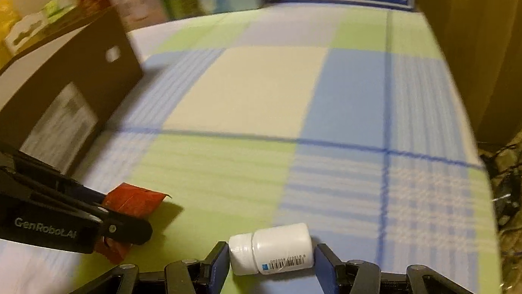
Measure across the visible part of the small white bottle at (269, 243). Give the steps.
Actual size: about 2.3 cm
Edges: (267, 228), (274, 273)
Apparent size = sqrt((274 - 267)^2 + (273 - 228)^2) = 46 px
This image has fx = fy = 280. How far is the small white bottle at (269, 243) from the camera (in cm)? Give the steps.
Distance from the camera = focal length * actual size / apparent size = 280 * 2.3 / 46 = 14.0 cm
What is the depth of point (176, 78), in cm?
34.0
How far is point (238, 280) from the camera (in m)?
0.173
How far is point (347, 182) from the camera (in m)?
0.205
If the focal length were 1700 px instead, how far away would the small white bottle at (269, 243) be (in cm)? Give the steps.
Distance from the camera = focal length * actual size / apparent size = 1700 * 2.3 / 46 = 85.0 cm
